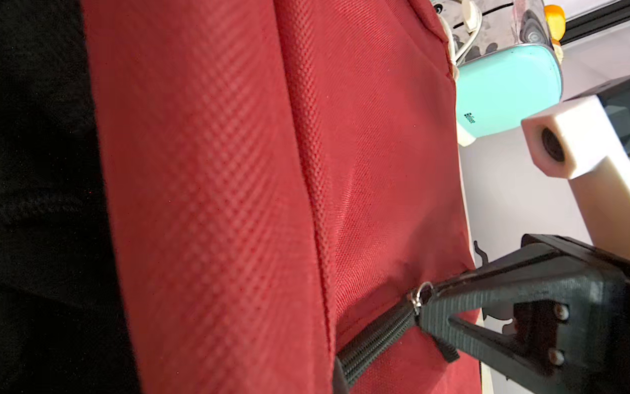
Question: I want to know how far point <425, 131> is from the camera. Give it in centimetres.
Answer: Close to 20 centimetres.

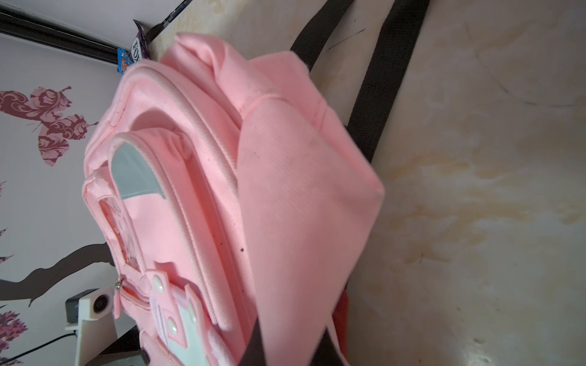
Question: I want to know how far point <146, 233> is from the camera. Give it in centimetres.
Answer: Close to 15 centimetres.

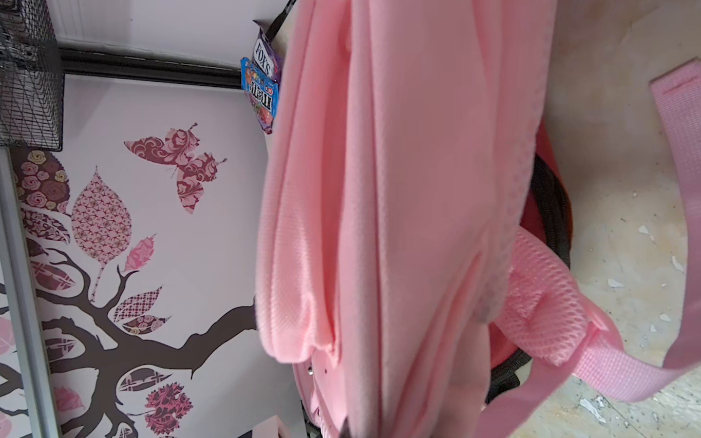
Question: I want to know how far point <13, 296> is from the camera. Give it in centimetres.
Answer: Close to 59 centimetres.

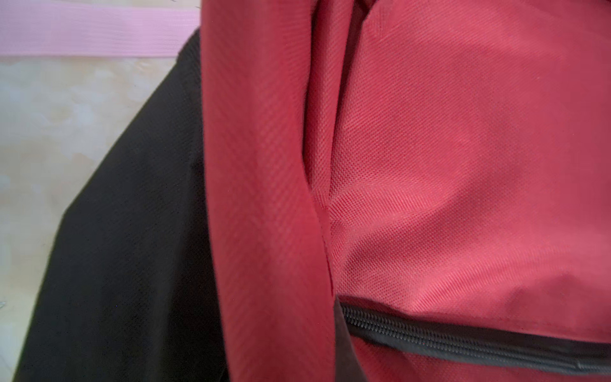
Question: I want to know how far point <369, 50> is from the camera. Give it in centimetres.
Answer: Close to 9 centimetres.

